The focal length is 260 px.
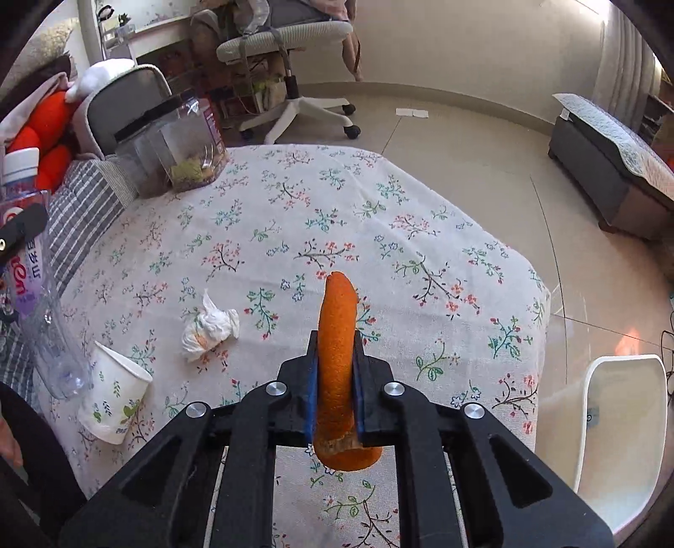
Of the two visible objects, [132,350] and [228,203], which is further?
[228,203]

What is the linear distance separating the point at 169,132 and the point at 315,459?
1.466ft

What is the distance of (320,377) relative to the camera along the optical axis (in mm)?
93

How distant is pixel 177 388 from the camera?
0.183m

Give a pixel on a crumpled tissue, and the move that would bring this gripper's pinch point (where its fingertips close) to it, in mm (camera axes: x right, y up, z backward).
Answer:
(209, 329), offset (-105, -7, -61)

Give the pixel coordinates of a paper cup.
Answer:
[114, 401]

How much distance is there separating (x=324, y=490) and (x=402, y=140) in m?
1.093

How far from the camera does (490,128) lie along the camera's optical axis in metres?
1.010

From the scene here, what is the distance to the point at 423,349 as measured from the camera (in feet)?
0.586

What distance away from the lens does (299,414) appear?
0.069 m

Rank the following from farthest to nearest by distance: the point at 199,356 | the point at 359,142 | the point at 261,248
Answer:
1. the point at 359,142
2. the point at 261,248
3. the point at 199,356

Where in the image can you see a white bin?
(619,426)

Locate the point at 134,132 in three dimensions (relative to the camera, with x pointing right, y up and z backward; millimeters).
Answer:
(-342, 241, -287)

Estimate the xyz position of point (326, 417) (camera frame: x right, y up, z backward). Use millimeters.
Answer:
(-4, -52, -85)

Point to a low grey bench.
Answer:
[611, 165]

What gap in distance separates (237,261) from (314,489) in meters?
0.223

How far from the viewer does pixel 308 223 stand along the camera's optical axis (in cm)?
28.1

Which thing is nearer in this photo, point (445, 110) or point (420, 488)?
point (420, 488)

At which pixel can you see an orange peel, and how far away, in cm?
(335,358), 9.7 cm

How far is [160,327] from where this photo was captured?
0.730 feet

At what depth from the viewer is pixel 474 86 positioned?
1.073 metres

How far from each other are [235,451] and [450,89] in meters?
1.759
